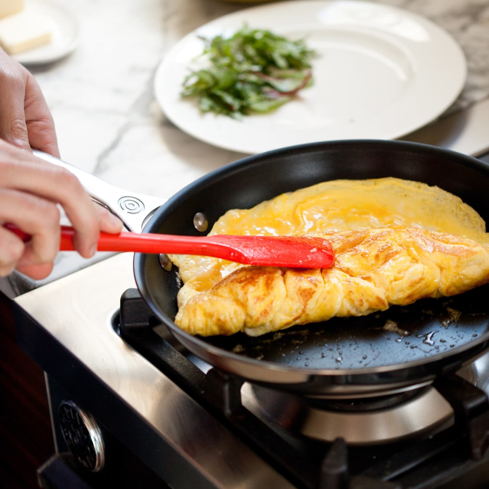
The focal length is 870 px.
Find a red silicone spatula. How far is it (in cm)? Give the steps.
Location: (216, 246)
Edge pixels: (8, 227), (333, 254)
Size in pixels = sqrt((333 - 8)^2 + (254 - 227)^2) = 326 px
Physical size ≈ 19.5 cm
Depth = focal length * physical size / size in pixels = 870 * 19.5 / 326 = 52.0 cm
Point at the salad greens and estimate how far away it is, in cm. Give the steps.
Location: (250, 72)
Edge pixels: (181, 92), (315, 54)
Size in pixels = sqrt((315 - 181)^2 + (92 - 54)^2) = 139 px
Physical size ≈ 13.1 cm
Depth = focal length * physical size / size in pixels = 870 * 13.1 / 139 = 82.0 cm
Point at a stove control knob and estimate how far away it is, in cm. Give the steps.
Location: (81, 436)
Edge pixels: (64, 400), (98, 470)
Size in pixels = sqrt((98 - 64)^2 + (470 - 400)^2) = 78 px
Physical size ≈ 5.1 cm
Depth = focal length * physical size / size in pixels = 870 * 5.1 / 78 = 56.9 cm
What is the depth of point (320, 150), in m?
0.611
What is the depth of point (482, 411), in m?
0.465
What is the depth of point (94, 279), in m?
0.611
